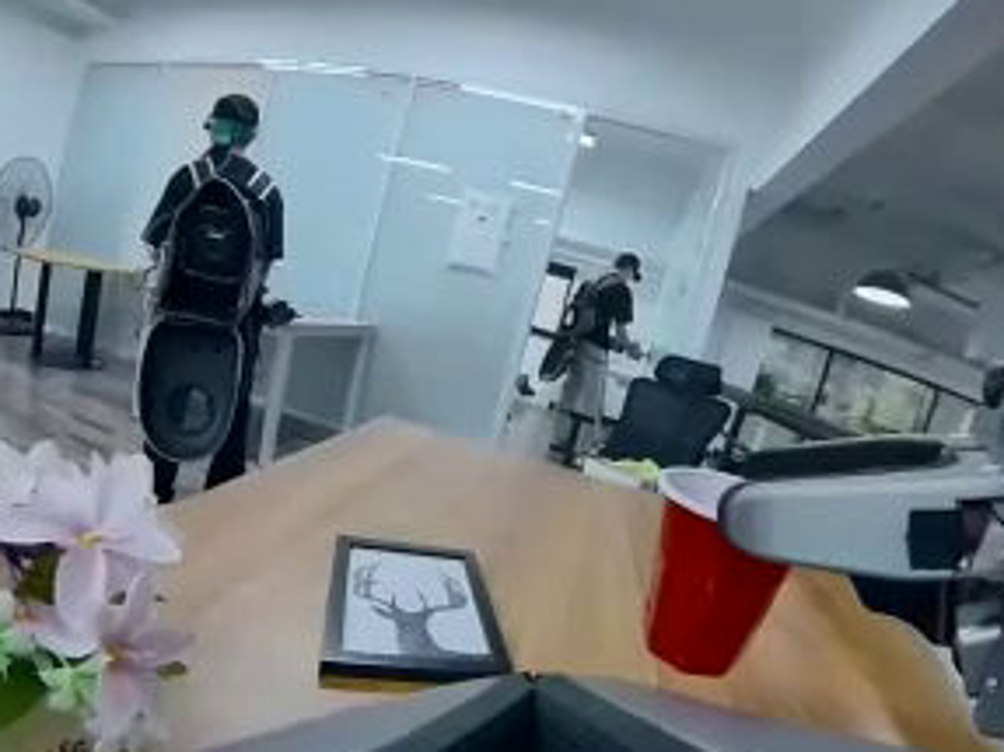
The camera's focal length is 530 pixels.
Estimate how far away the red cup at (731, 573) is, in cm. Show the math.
Actual size ≈ 5.3 cm
Edges: (659, 565), (780, 580)
Size in the image = √((780 - 659)² + (580 - 565)²) = 122 px
Distance from the camera = focal length × actual size / size in the image = 530 × 5.3 / 122 = 23.0 cm
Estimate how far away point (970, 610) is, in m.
0.160
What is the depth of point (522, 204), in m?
3.259
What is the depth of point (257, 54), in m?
3.294
